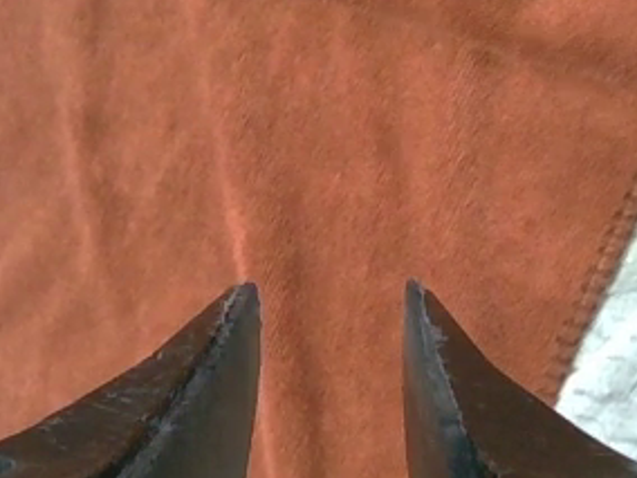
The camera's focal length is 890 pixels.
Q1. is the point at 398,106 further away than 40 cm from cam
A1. nope

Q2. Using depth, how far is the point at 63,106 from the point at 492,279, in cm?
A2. 13.8 cm

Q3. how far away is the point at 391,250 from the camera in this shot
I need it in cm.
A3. 22.5 cm

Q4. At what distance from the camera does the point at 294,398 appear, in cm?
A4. 24.6 cm

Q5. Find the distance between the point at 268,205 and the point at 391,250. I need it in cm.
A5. 3.7 cm

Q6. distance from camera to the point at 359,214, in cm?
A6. 22.7 cm

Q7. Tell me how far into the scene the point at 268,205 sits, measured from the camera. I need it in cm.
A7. 23.9 cm

